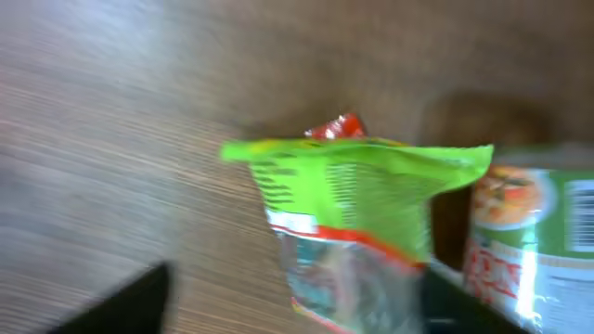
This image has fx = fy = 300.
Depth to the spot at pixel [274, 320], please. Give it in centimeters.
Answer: Approximately 25.8 cm
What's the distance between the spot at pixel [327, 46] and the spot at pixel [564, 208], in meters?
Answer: Approximately 0.148 m
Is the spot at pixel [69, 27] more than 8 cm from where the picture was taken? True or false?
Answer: True
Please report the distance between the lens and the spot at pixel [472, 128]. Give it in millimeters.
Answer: Approximately 192 mm
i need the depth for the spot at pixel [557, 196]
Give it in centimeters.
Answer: Approximately 14.2 cm
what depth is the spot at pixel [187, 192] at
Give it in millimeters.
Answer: Approximately 222 mm
